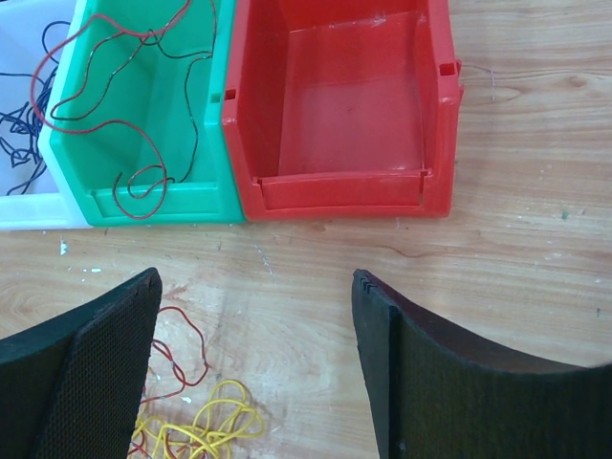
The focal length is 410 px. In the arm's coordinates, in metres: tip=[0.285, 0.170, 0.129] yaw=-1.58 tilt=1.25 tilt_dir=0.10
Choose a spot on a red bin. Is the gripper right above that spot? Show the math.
Red bin: at (345, 115)
Going straight down, the gripper lands at: (322, 323)
Gap right in the image ≈ 0.024 m
Gap up in the image ≈ 0.143 m
Image right, in the arm's axes = (cos(yaw), sin(yaw)) = (cos(-1.58), sin(-1.58)) = (-0.009, -1.000)
Image up, in the arm's axes = (-sin(yaw), cos(yaw)) = (1.000, -0.009)
Move = gap right × image right + gap up × image up = 0.024 × (-0.009, -1.000) + 0.143 × (1.000, -0.009) = (0.143, -0.025) m
Goal = tip + move = (0.285, 0.170) + (0.143, -0.025) = (0.428, 0.145) m
Distance to move = √(0.143² + (-0.025)²) = 0.145 m
Lined up (within 0.02 m)? 0.145 ≥ 0.02, so no
